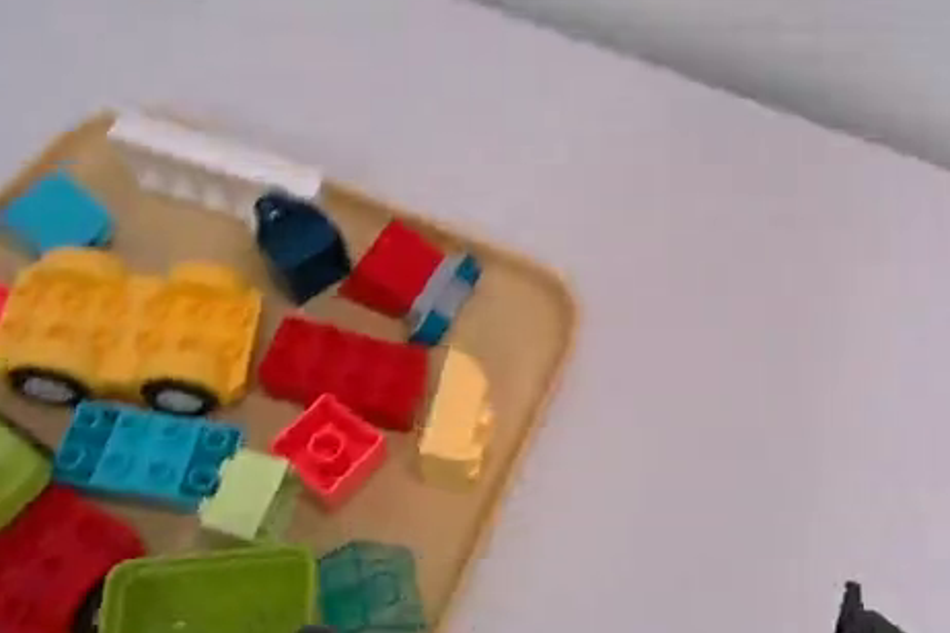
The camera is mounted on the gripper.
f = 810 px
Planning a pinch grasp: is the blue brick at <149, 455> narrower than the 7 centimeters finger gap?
yep
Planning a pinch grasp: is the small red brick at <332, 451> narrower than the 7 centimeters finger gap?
yep
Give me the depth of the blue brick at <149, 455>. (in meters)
approx. 0.301 meters
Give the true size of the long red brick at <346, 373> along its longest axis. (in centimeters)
approx. 6.7 centimeters
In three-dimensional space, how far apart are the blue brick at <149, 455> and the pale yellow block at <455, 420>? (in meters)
approx. 0.115 meters
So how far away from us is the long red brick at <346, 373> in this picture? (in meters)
approx. 0.329 meters
